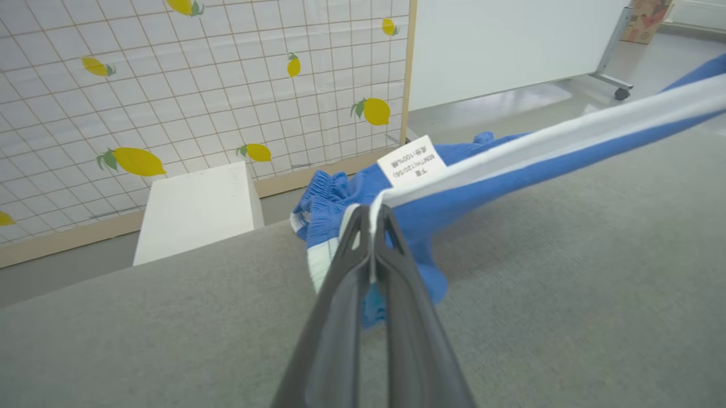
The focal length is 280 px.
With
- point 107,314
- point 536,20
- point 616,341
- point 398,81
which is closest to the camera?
point 616,341

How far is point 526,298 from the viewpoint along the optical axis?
0.676 feet

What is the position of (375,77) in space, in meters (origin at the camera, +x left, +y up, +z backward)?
(-0.041, 0.294, -0.704)

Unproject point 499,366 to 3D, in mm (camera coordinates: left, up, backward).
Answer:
(-90, -112, -174)

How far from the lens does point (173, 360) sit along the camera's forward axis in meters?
0.186

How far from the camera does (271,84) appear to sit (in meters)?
0.625

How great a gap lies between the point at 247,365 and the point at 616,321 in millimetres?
261

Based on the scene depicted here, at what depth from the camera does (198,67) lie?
55.2cm

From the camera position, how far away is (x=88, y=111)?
0.524 metres

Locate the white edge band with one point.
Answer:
[545, 132]

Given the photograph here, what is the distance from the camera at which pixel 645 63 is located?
154.5 centimetres

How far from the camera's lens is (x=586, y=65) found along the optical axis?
4.056ft

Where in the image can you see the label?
(413,160)

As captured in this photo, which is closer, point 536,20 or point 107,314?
point 107,314

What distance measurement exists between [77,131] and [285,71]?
43.6 cm

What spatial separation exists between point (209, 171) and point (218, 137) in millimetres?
96

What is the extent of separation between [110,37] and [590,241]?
2.470 feet

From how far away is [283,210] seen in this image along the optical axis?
2.613 ft
